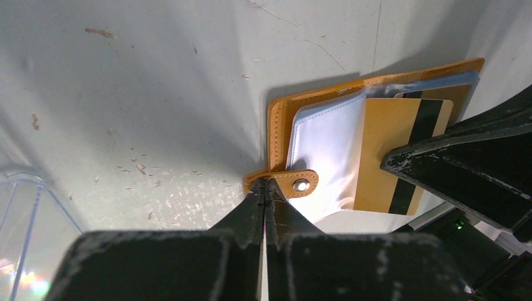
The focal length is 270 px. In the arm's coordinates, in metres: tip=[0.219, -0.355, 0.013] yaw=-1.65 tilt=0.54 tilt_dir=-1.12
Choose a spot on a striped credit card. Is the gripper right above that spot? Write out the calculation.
Striped credit card: at (383, 150)
Spot straight below the gripper: (260, 179)
Error right in the image ~ 0.081 m
Error up in the image ~ 0.002 m
Image right, in the arm's axes = (cos(yaw), sin(yaw)) = (cos(-1.65), sin(-1.65)) = (-0.079, -0.997)
Image up, in the arm's axes = (-sin(yaw), cos(yaw)) = (0.997, -0.079)
Move = error right * image right + error up * image up = 0.081 * (-0.079, -0.997) + 0.002 * (0.997, -0.079) = (-0.004, -0.081) m
Target = tip + move = (0.219, -0.355) + (-0.004, -0.081) = (0.215, -0.436) m
Length of the move = sqrt((-0.004)**2 + (-0.081)**2) = 0.081 m
Lined up (within 0.02 m)? 0.081 >= 0.02, so no
